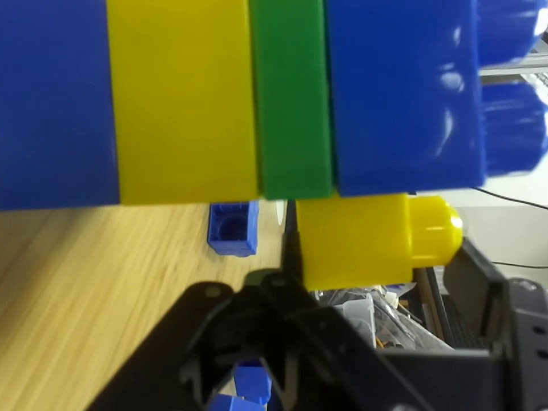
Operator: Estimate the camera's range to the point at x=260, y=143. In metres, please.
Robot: That's 0.118 m.
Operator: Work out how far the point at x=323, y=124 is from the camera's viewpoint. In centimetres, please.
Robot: It's roughly 11.2 cm from the lens.
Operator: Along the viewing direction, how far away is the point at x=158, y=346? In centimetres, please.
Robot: Roughly 9.5 cm.
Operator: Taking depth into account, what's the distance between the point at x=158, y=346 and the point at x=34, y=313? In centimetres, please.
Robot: 7.4 cm
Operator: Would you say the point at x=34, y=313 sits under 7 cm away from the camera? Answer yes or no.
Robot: no
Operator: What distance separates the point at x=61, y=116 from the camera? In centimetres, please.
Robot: It's 12.2 cm away.
